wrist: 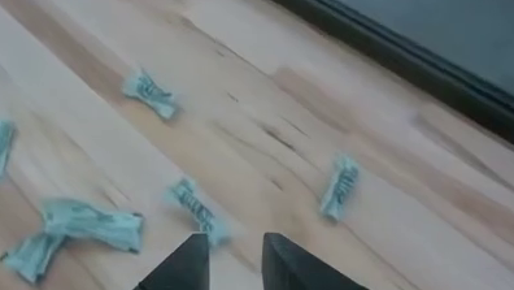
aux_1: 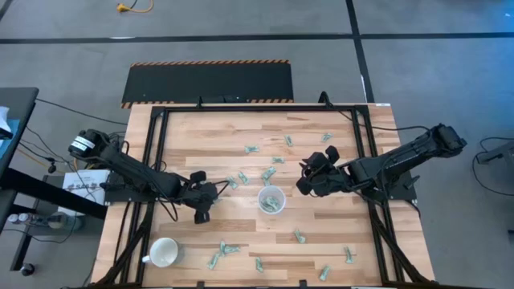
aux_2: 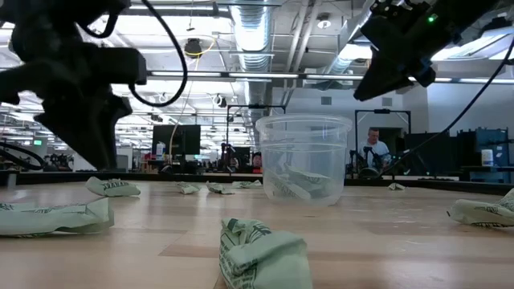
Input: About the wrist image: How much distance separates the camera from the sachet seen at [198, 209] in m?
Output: 0.271 m
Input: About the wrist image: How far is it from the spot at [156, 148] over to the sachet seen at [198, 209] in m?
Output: 0.074 m
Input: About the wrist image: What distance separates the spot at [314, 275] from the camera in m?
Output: 0.081 m
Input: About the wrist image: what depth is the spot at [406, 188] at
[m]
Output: 0.336 m
